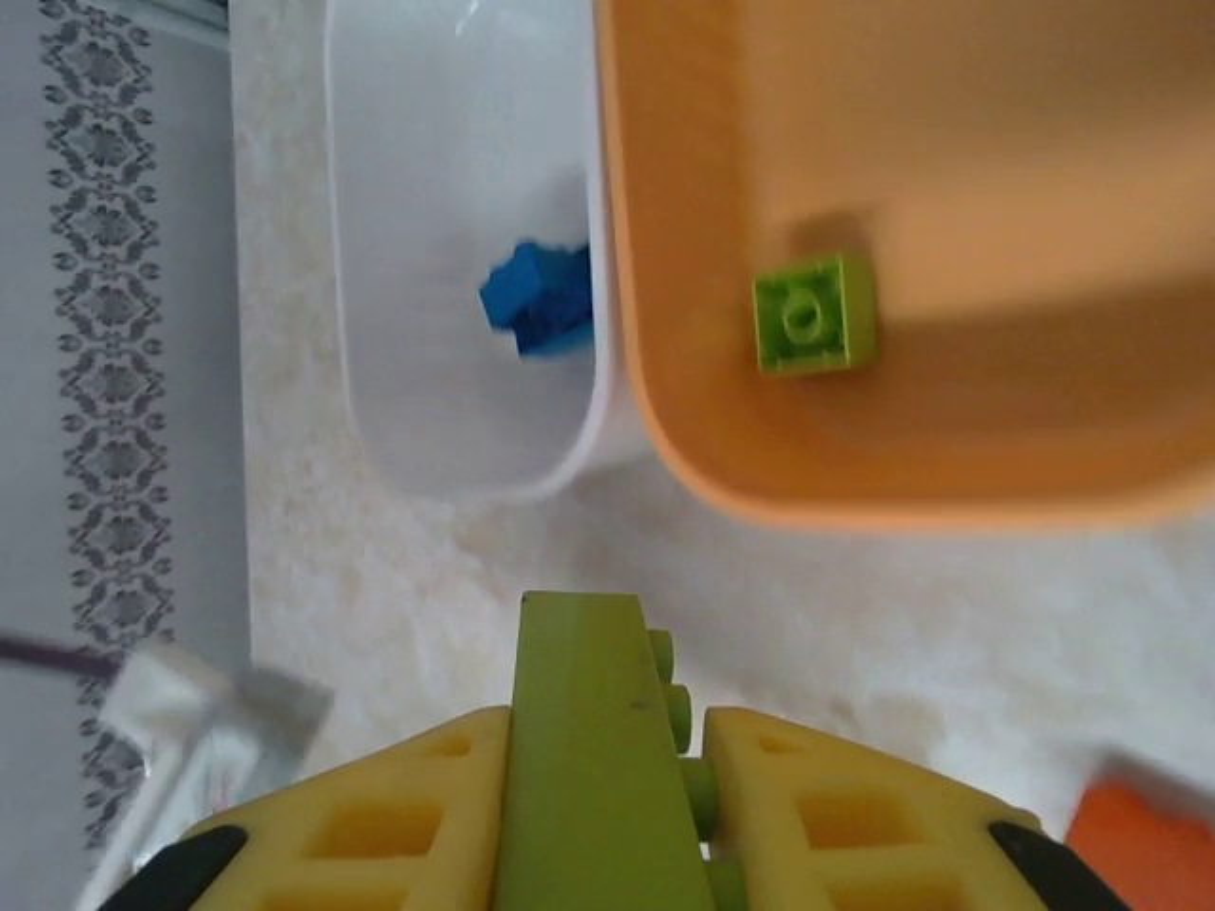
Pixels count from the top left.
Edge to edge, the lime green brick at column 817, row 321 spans 3.5 centimeters.
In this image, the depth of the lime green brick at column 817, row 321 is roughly 22.9 centimeters.
